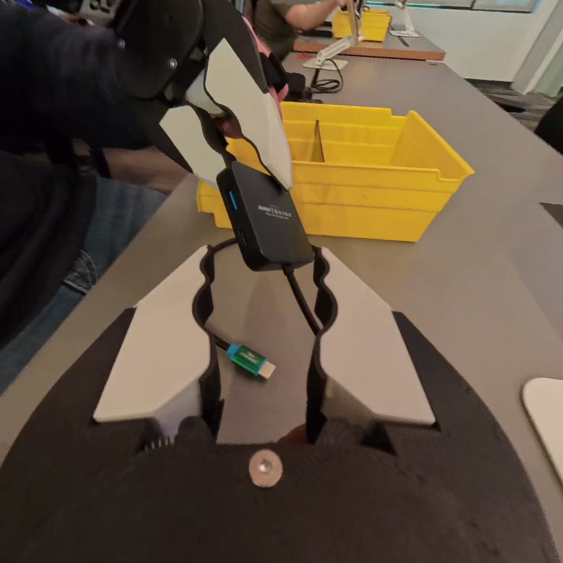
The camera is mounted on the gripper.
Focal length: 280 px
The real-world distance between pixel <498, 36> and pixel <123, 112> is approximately 555 cm.
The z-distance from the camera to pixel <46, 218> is 29 cm.
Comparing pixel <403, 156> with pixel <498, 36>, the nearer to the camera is pixel <403, 156>.
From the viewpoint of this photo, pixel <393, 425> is 6 cm away.
